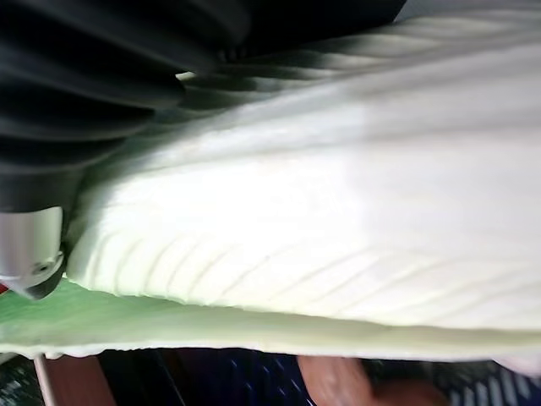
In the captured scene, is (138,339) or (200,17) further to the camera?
(138,339)

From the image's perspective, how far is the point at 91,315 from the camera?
0.09 metres

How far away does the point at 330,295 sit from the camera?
0.06 meters

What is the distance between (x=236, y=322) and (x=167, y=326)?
2.0cm

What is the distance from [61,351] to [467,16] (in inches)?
5.62

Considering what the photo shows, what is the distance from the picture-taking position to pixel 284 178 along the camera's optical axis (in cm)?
6.1

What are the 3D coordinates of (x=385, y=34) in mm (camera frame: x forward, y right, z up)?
(71, 34, 48)

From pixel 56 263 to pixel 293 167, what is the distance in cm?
7.0

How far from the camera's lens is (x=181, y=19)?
0.155 feet

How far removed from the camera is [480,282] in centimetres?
5.6

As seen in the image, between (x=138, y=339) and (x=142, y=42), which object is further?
(x=138, y=339)

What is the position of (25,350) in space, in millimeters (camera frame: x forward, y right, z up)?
(83, -72, -42)

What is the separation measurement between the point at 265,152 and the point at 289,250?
0.078 ft

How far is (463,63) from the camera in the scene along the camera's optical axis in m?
0.06

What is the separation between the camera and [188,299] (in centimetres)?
7.7

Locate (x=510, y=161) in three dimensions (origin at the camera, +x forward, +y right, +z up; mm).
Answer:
(51, 49, 11)

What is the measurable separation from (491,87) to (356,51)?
3.2 cm

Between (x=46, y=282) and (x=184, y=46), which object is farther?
(x=46, y=282)

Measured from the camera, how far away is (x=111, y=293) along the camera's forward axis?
8.3 cm

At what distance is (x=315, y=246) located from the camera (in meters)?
0.06
